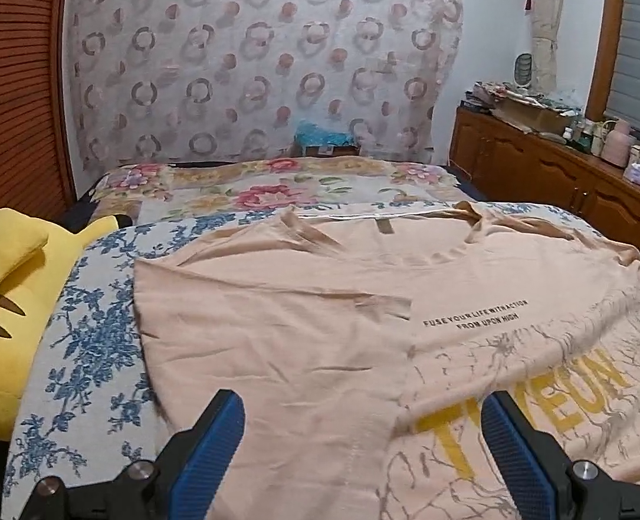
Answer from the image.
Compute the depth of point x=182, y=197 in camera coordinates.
About 3.8 feet
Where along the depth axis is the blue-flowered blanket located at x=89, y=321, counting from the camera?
About 0.8 feet
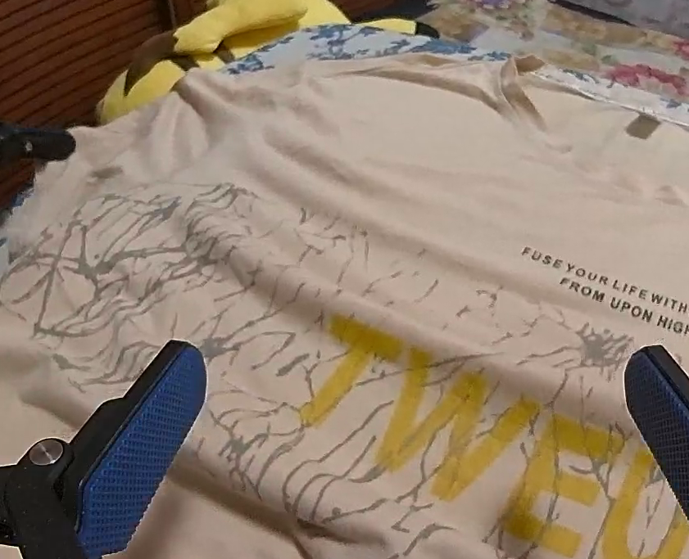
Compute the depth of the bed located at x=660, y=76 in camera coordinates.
About 3.0 feet
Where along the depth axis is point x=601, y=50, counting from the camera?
About 3.3 feet
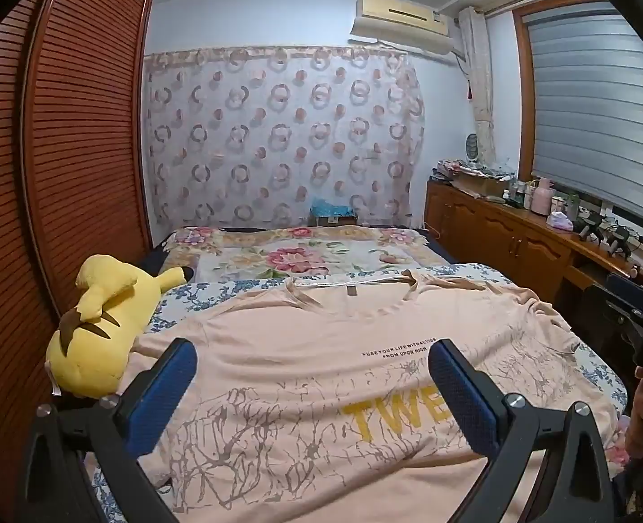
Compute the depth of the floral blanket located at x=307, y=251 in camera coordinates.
About 4.4 feet
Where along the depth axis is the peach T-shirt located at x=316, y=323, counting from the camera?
About 1.2 feet
